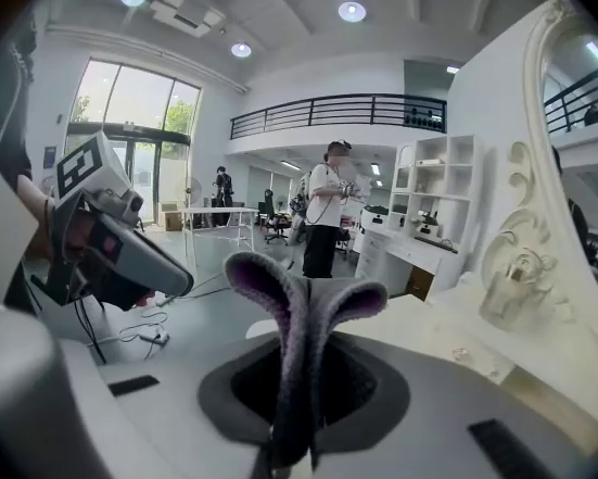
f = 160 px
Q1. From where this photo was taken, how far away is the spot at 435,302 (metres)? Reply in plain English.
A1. 0.22 meters or so.

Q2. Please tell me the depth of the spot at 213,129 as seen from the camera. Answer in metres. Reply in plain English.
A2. Roughly 4.25 meters.

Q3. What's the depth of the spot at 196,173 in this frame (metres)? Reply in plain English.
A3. Its depth is about 4.28 meters.

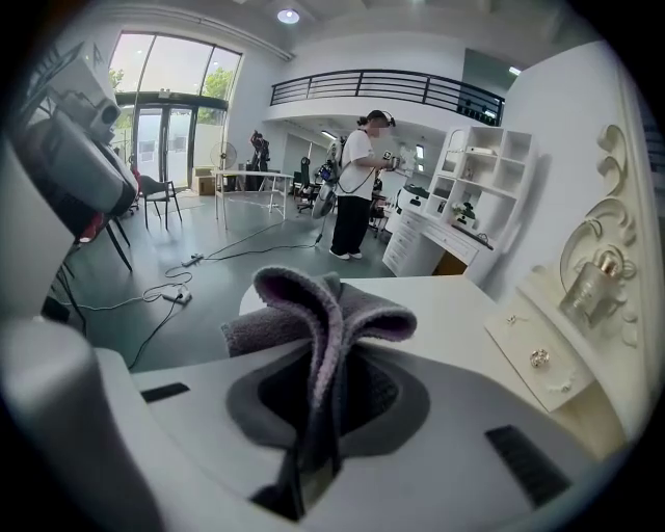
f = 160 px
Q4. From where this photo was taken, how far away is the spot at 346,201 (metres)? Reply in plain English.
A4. 1.50 meters or so.

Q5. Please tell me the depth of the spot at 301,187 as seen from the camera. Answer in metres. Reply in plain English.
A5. Roughly 3.02 meters.

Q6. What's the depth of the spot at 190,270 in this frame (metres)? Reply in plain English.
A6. Its depth is about 1.12 meters.

